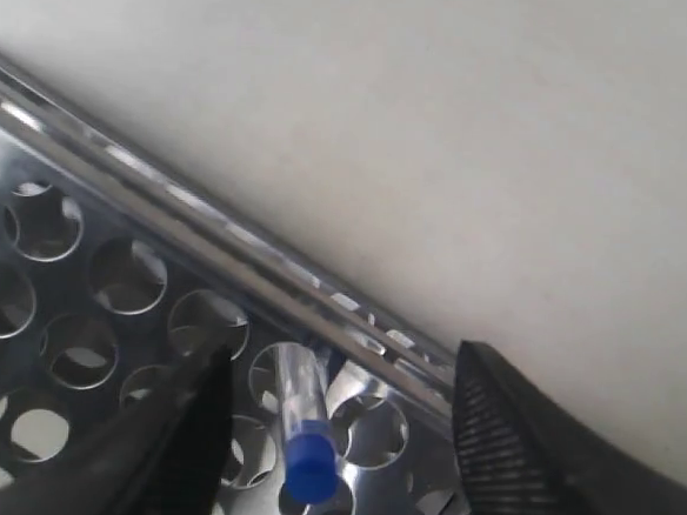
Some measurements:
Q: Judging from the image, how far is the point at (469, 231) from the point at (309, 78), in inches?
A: 4 in
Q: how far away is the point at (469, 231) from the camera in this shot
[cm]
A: 24 cm
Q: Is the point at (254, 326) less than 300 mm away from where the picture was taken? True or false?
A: True
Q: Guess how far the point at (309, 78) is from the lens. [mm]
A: 236 mm
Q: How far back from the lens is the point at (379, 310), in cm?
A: 25 cm
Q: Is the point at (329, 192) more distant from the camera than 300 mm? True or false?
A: False
